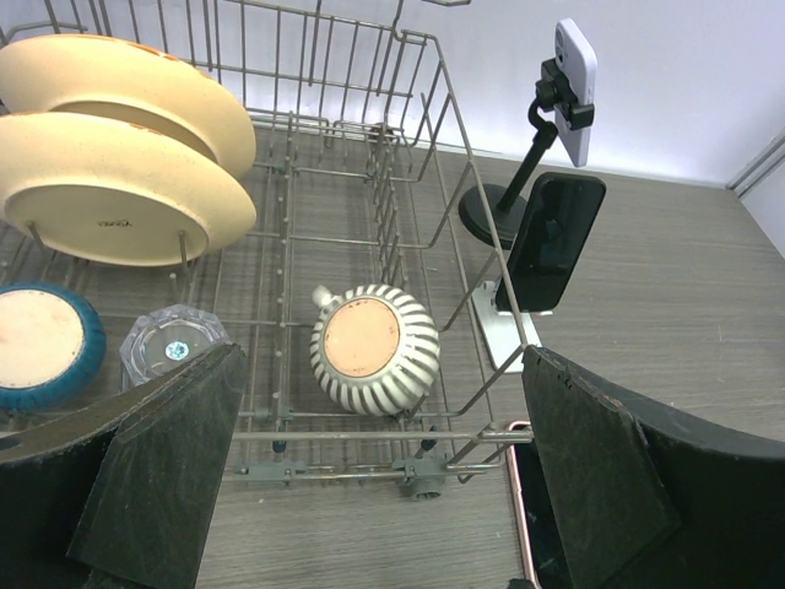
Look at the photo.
Q: With 12 o'clock as straight ahead, which is closer to the direction of the plate at (88, 74) for a viewer at the camera looking where it looks: 3 o'clock or 9 o'clock?
A: 9 o'clock
Q: Should a planner that only sees the left half of the picture be able to grasp the plate at (88, 74)?
A: Yes
